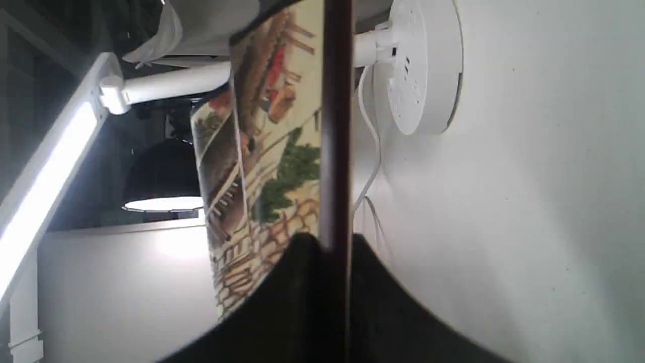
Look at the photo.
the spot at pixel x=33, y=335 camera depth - 336.1 cm.
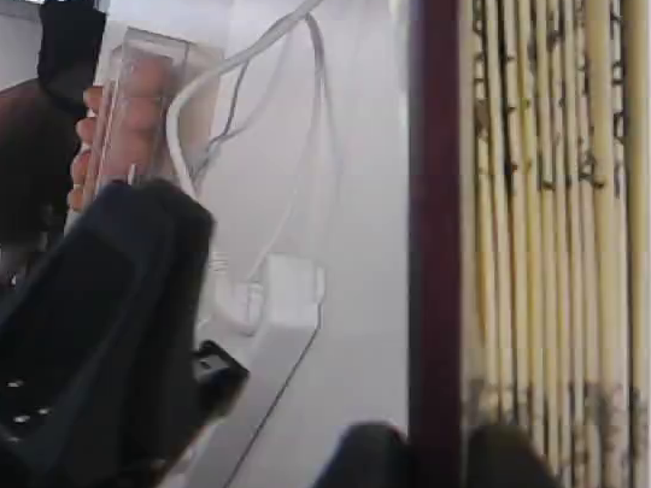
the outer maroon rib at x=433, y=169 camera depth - 10.6 cm.
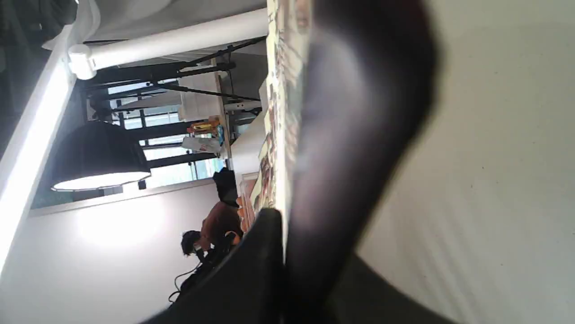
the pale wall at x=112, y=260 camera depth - 334.1 cm.
